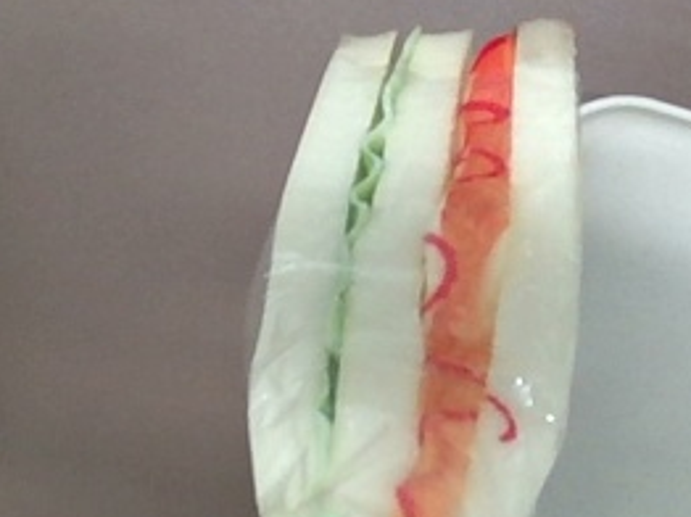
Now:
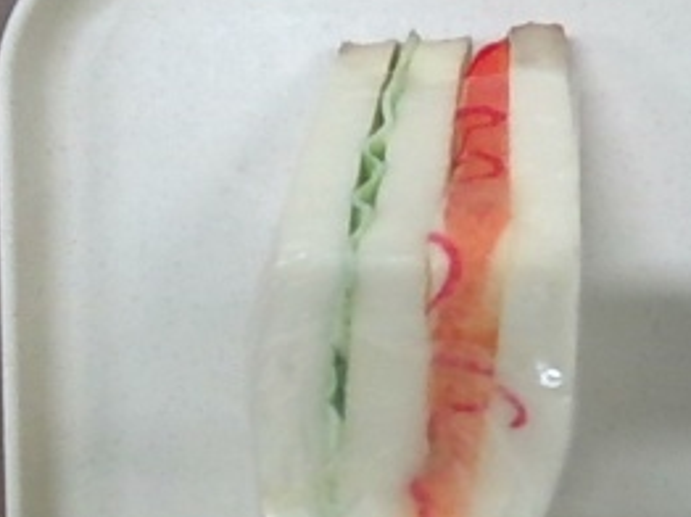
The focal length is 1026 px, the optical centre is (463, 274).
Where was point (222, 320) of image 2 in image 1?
[604, 339]
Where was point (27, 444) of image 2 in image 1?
hidden
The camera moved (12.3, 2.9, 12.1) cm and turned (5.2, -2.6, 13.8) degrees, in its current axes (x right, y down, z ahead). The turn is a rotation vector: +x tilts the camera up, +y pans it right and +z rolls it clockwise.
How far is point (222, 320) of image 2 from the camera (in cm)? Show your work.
In image 1: (604, 339)
Lens distortion: small
With the camera's turn undone = (604, 339) rotated by (-5.2, 2.6, -13.8) degrees = (676, 391)
Disparity in x = 676 - 222 = 454 px
Pixels from centre = 676 - 463 = 213 px
Depth = (focal length * move right - pixels from centre * move ahead) / disparity = (1026 * 12.3 - 213 * 12.1) / 454 = (12619.8 - 2577.3) / 454 = 10042.5 / 454 = 22.1 cm
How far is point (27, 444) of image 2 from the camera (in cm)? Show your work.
In image 1: hidden, so can't triangulate
Depth by eye ~ 22.3 cm
